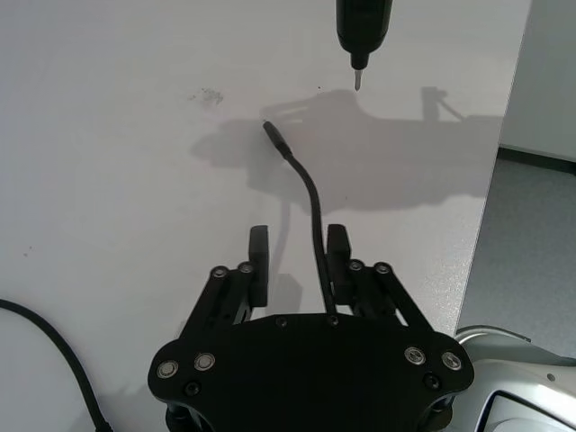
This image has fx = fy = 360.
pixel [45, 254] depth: 22.7 cm.
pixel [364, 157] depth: 25.7 cm.
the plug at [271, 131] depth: 26.0 cm.
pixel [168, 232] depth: 23.0 cm.
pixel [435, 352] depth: 10.6 cm.
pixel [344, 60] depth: 30.7 cm.
